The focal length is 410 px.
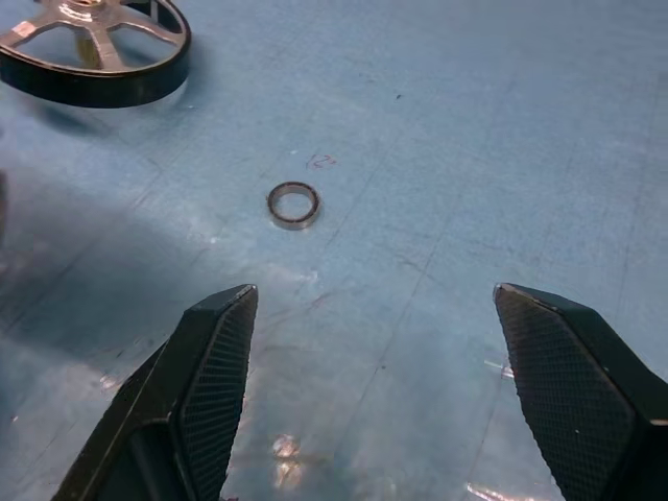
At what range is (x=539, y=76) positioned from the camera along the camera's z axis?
228mm

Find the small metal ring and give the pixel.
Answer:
[290,204]

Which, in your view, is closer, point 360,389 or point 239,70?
point 360,389

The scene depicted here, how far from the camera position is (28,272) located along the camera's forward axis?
0.479 feet

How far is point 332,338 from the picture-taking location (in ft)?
0.472

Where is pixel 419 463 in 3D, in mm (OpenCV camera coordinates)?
(28, 66, 127)

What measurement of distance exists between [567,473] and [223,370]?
0.215 feet

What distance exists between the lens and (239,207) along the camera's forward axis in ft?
0.549

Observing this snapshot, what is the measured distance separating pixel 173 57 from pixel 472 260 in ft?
0.509

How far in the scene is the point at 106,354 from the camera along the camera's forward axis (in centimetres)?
13.4

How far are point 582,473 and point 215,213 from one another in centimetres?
14.0

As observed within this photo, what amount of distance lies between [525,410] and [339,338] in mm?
67

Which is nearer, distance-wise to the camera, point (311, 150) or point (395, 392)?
point (395, 392)

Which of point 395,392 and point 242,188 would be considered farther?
point 242,188

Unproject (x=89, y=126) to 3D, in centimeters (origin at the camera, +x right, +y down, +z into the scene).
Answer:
(-10.5, -5.5, 18.1)

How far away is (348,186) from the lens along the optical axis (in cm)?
17.8

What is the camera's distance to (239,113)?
0.193 metres

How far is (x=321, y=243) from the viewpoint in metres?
0.162
